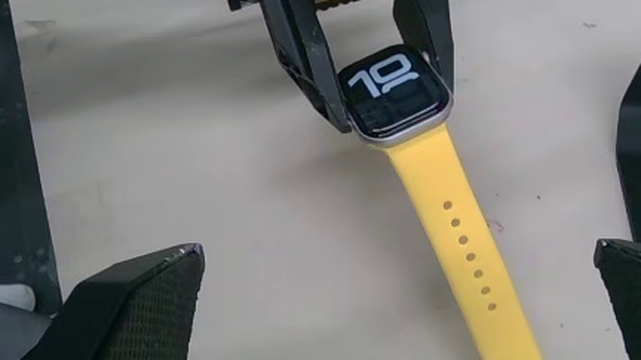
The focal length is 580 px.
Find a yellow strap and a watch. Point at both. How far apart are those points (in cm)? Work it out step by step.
Yellow strap: at (428, 166), depth ≈ 19.7 cm
Watch: at (398, 100), depth ≈ 19.9 cm
Difference across the image ≈ 2.5 cm
Depth difference = 19.9 − 19.7 = 0.2 cm
Total distance = √(difference across the image² + depth difference²) = √(2.5² + 0.2²) = 2.5 cm
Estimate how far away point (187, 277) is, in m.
0.09
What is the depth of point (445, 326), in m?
0.24
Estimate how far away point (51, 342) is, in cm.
6.5
